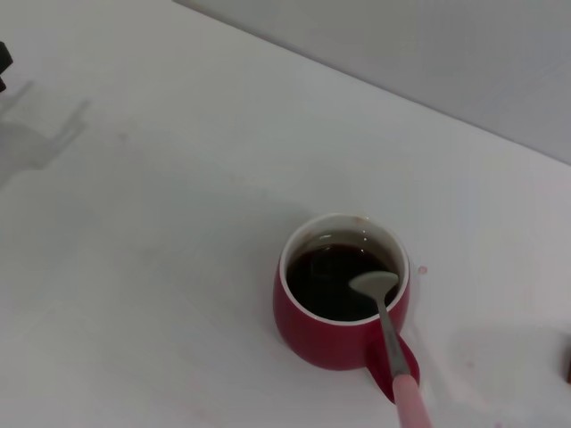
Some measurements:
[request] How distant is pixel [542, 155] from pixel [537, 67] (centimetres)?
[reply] ~9.9 cm
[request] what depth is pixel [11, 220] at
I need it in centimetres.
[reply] ~44.9 cm
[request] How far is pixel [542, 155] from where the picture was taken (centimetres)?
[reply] ~47.6 cm
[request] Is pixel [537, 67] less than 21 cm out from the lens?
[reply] No
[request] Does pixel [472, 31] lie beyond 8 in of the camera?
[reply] Yes
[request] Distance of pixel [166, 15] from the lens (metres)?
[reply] ~0.580 m
